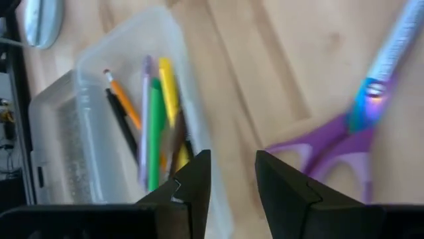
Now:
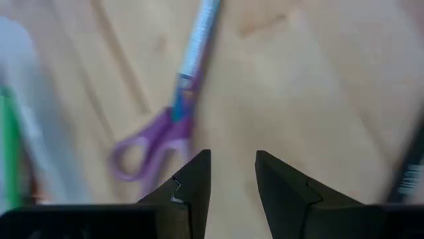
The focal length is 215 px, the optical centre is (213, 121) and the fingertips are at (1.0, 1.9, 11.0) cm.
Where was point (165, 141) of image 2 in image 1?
[337, 152]
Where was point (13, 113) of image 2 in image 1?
[165, 109]
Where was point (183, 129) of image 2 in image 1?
[364, 140]
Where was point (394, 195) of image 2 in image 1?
out of view
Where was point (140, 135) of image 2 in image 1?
[300, 142]
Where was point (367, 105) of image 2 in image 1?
out of view
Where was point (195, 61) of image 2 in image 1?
[394, 62]
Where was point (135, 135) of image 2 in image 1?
[293, 139]
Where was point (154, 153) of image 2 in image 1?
[318, 164]
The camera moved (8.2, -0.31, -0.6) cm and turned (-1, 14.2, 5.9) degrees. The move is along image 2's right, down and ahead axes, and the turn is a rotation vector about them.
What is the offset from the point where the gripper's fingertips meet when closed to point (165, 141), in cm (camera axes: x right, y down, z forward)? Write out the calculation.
In image 1: (337, 152)
Lens distortion: small
With the camera's turn undone = (337, 152) rotated by (1, -14.2, -5.9) degrees = (276, 136)
Disparity in x = 276 − 165 = 111 px
Pixels from centre = 276 − 213 = 63 px
Depth = (focal length × move right − pixels from centre × move ahead) / disparity = (215 × 8.2 − 63 × (-0.6)) / 111 = (1763 − (-37.8)) / 111 = 1800.8 / 111 = 16.2 cm
Right of the camera = (x − centre x) × depth / focal length = (165 − 213) × 16.2 / 215 = -3.6 cm
Down from the camera = (y − centre y) × depth / focal length = (141 − 121) × 16.2 / 215 = 1.5 cm
From the fingertips = (right, down, depth) − fingertips = (-3.6, 1.5, 16.2) − (1.0, 1.9, 11.0) = (-4.6, -0.4, 5.2) cm
Between the fingers? no
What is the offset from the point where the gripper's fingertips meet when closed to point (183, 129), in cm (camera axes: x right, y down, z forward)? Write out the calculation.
In image 1: (364, 140)
Lens distortion: small
With the camera's turn undone = (364, 140) rotated by (1, -14.2, -5.9) degrees = (296, 123)
Disparity in x = 296 − 183 = 113 px
Pixels from centre = 296 − 213 = 83 px
Depth = (focal length × move right − pixels from centre × move ahead) / disparity = (215 × 8.2 − 83 × (-0.6)) / 113 = (1763 − (-49.8)) / 113 = 1812.8 / 113 = 16.0 cm
Right of the camera = (x − centre x) × depth / focal length = (183 − 213) × 16.0 / 215 = -2.2 cm
Down from the camera = (y − centre y) × depth / focal length = (129 − 121) × 16.0 / 215 = 0.6 cm
From the fingertips = (right, down, depth) − fingertips = (-2.2, 0.6, 16.0) − (1.0, 1.9, 11.0) = (-3.2, -1.3, 5.0) cm
Between the fingers? no
